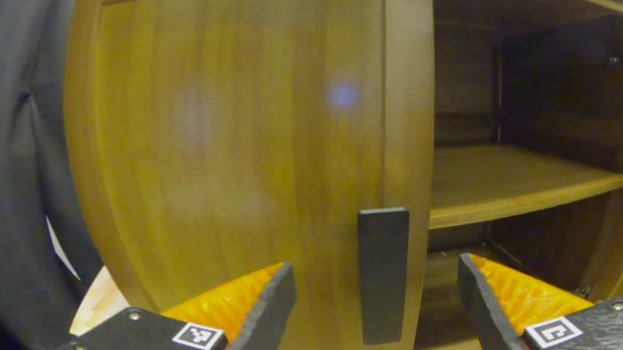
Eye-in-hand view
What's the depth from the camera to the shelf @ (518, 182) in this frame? 11.0 inches.
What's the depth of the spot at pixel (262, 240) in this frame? 9.0 inches.
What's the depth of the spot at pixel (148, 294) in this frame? 10.2 inches.
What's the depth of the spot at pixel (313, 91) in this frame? 7.5 inches.
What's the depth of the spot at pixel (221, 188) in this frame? 8.5 inches.
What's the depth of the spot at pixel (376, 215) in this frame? 7.1 inches.
